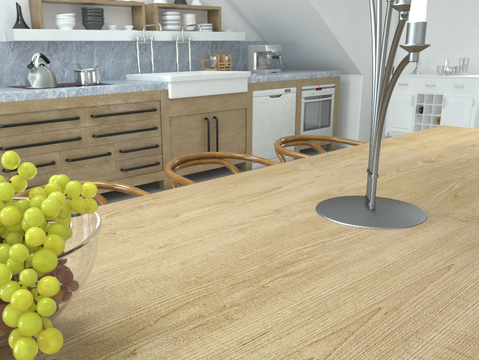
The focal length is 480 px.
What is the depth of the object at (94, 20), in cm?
456.3
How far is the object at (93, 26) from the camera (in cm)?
457.0
